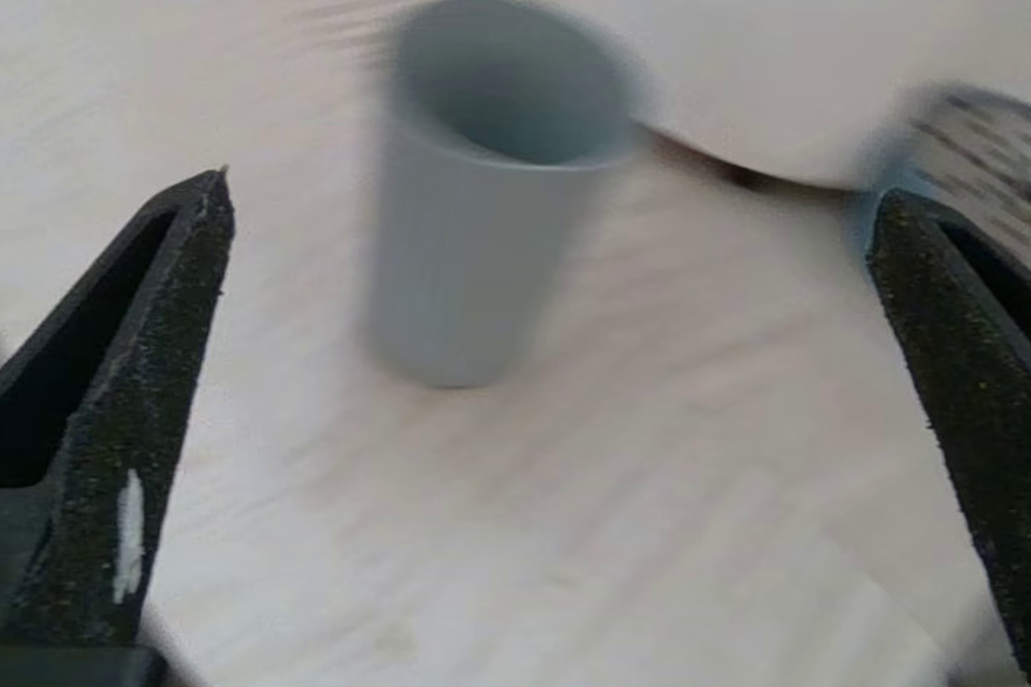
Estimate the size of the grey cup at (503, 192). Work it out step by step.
Physical size ~ 12.7 cm
Edge pixels: (483, 384), (523, 2)
Apparent size = sqrt((523 - 483)**2 + (384 - 2)**2) = 384 px
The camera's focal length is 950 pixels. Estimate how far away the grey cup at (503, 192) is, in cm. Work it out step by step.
Distance = focal length * physical size / apparent size = 950 * 12.7 / 384 = 31.4 cm
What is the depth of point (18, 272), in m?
0.330
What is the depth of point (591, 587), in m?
0.289
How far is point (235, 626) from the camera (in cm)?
26.3
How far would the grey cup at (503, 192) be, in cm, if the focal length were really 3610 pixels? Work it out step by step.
Distance = focal length * physical size / apparent size = 3610 * 12.7 / 384 = 119.4 cm
